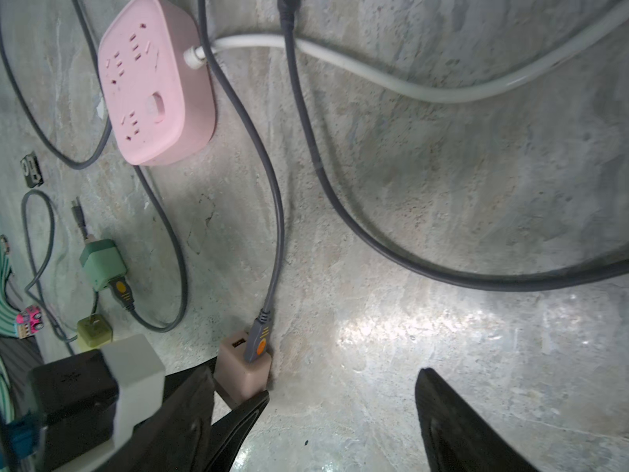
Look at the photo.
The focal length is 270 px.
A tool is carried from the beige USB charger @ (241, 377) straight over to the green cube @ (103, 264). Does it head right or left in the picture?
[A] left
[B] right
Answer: A
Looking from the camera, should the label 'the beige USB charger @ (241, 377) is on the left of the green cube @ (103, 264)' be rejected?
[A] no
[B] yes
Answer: B
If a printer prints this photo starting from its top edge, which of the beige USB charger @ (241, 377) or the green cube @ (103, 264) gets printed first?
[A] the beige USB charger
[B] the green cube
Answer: B
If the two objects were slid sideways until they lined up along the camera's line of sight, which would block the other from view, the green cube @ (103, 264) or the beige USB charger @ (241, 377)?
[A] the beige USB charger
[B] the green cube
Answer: A
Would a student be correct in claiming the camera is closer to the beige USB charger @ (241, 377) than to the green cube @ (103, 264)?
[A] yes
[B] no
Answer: A
